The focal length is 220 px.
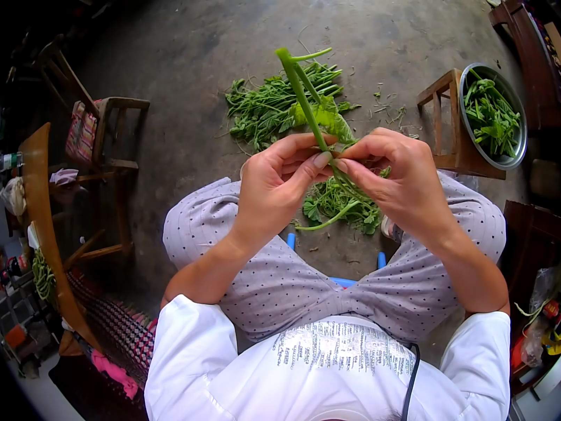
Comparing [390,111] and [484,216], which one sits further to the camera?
[390,111]

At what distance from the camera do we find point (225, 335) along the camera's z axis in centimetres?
25.4

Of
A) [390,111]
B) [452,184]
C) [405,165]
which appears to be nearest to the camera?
[405,165]

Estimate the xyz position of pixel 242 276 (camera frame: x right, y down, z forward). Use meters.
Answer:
(-0.068, 0.114, 0.359)

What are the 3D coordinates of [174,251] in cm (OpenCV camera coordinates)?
(-17.1, 6.4, 31.3)

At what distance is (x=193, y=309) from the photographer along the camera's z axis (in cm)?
25.7

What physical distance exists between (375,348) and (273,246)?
291 mm

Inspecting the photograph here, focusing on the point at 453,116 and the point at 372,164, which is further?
the point at 453,116

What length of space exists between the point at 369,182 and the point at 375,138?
40 millimetres

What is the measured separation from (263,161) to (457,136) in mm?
484

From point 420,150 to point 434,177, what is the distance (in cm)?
2.6

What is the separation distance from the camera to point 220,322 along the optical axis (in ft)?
0.927

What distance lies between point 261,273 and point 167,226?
190 mm

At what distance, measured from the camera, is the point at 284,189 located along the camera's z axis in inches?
7.74

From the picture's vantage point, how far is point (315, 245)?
77.6cm

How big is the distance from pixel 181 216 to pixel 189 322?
0.163 m

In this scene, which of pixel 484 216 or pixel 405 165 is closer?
pixel 405 165

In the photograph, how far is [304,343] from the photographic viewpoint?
0.244 metres

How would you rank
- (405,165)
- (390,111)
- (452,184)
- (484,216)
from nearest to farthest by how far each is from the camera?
(405,165) < (484,216) < (452,184) < (390,111)

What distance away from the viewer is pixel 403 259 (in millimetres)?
373

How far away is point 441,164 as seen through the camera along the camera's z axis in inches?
18.13

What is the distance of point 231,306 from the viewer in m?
0.360

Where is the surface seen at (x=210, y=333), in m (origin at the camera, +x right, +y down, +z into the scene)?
(-0.097, 0.164, 0.246)
